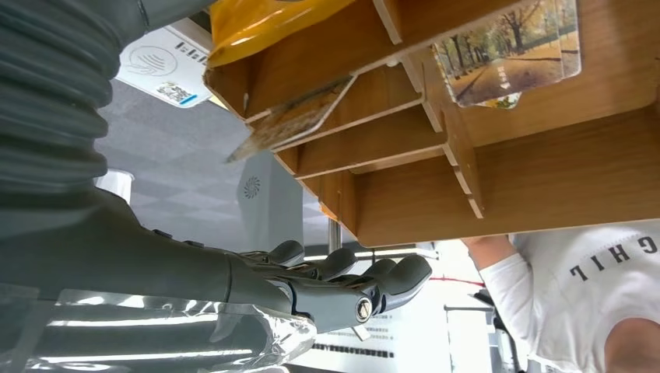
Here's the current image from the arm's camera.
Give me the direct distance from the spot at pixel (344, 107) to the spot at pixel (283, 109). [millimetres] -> 32
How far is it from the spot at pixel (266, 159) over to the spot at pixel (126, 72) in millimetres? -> 1200
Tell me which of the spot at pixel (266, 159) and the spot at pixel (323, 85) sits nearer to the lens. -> spot at pixel (323, 85)
